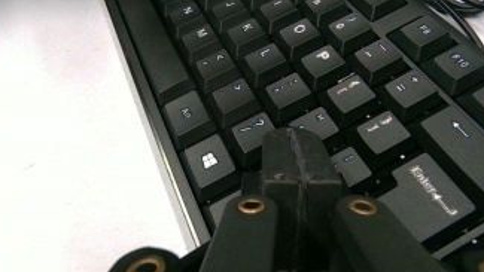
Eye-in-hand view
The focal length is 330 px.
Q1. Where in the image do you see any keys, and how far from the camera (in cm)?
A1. <291, 91>, 12.5 centimetres

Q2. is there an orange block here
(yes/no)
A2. no

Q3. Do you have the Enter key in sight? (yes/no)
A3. yes

